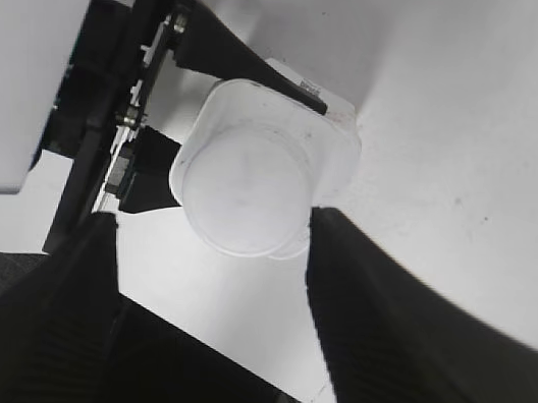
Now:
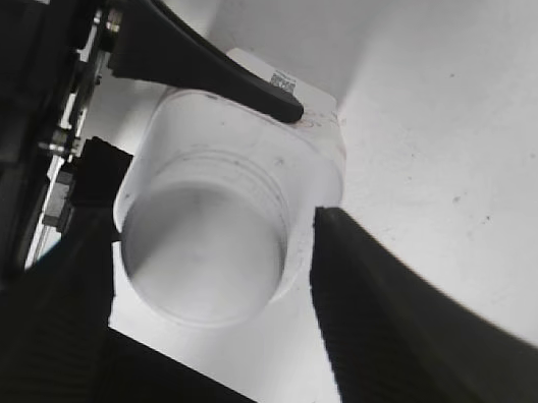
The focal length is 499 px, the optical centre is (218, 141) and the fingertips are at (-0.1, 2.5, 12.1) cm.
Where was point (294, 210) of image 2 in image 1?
[318, 172]
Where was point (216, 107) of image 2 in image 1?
[259, 92]
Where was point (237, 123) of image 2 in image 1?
[276, 105]
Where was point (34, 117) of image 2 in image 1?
[116, 92]
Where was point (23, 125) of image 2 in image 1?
[110, 97]
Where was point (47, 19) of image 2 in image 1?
[131, 18]
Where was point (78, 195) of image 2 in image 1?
[140, 165]
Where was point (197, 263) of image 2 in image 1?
[242, 202]
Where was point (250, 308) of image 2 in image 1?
[282, 239]
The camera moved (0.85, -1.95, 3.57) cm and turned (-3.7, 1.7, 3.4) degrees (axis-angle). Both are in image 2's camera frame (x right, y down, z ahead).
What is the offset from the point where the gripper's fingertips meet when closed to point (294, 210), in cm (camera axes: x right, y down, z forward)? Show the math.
Same point in image 1: (318, 172)
Lens distortion: small
Without the rotation = (318, 172) rotated by (3.7, -1.7, -3.4) degrees = (303, 134)
Shift in y = 134 - 210 = -76 px
Pixels from centre = 134 - 141 = -7 px
Depth = (focal length * move down - pixels from centre * move ahead) / shift = (499 * (-1.95) - (-7) * 3.57) / (-76) = (-973.05 - (-24.99)) / (-76) = -948.06 / (-76) = 12.5 cm
Right of the camera = (x - centre x) * depth / focal length = (294 - 218) * 12.5 / 499 = 1.9 cm
Down from the camera = (y - centre y) * depth / focal length = (210 - 141) * 12.5 / 499 = 1.7 cm
From the fingertips = (right, down, depth) - fingertips = (1.9, 1.7, 12.5) - (-0.1, 2.5, 12.1) = (2.0, -0.8, 0.4) cm
Is that point where the fingertips would close? maybe
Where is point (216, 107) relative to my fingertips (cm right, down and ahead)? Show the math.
Same point in image 1: (259, 92)
Lens distortion: small
Without the rotation = (259, 92) rotated by (3.7, -1.7, -3.4) degrees = (240, 57)
Shift in y = 57 - 107 = -50 px
Pixels from centre = 57 - 141 = -84 px
Depth = (focal length * move down - pixels from centre * move ahead) / shift = (499 * (-1.95) - (-84) * 3.57) / (-50) = (-973.05 - (-299.88)) / (-50) = -673.17 / (-50) = 13.5 cm
Right of the camera = (x - centre x) * depth / focal length = (216 - 218) * 13.5 / 499 = -0.1 cm
Down from the camera = (y - centre y) * depth / focal length = (107 - 141) * 13.5 / 499 = -0.9 cm
From the fingertips = (right, down, depth) - fingertips = (-0.1, -0.9, 13.5) - (-0.1, 2.5, 12.1) = (0.0, -3.4, 1.4) cm
Is that point where the fingertips would close? no
